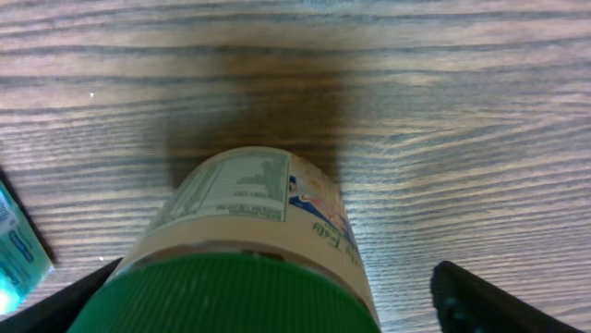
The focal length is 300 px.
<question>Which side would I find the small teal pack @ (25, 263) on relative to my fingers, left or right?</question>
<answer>Left.</answer>
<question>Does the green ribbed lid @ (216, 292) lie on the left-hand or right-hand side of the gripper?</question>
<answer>Left.</answer>
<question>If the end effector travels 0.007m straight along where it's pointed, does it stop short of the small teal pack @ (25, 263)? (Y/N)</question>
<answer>Y.</answer>
